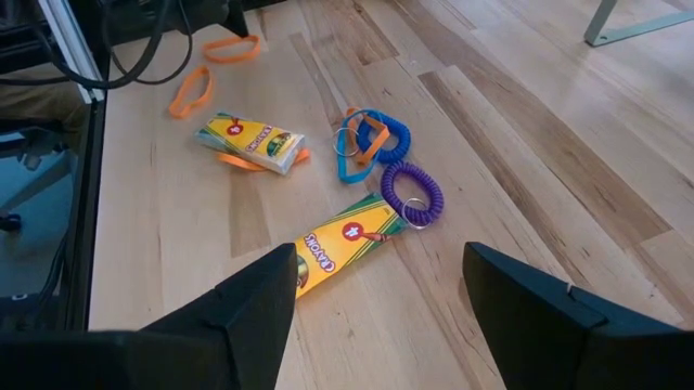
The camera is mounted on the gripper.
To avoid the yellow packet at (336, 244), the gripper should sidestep right.
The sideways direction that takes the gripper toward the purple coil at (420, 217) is right.
